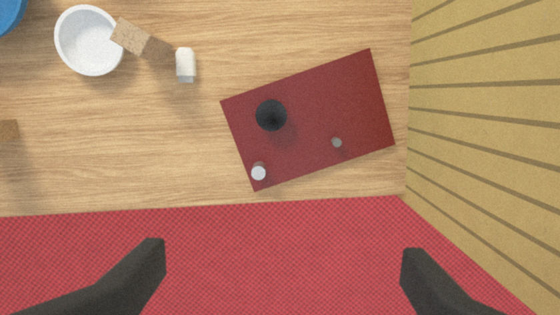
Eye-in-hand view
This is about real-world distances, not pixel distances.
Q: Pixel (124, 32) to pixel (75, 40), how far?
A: 10.2 centimetres.
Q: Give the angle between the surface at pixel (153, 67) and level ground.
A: 0 deg.
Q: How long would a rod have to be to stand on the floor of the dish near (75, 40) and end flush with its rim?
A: 1.5 centimetres.
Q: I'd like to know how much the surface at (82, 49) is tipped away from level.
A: 1 deg.
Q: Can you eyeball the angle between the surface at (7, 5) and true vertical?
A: 90 deg.
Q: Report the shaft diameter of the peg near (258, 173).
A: 1.6 centimetres.
